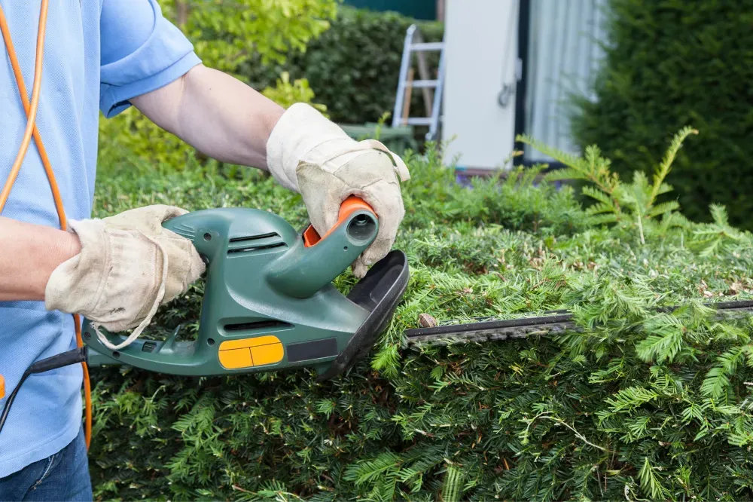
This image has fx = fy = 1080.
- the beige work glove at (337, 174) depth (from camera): 1146 mm
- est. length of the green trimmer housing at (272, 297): 346 mm
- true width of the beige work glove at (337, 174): 102 mm
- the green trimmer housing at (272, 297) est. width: 172 mm
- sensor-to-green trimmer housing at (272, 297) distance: 1138 mm
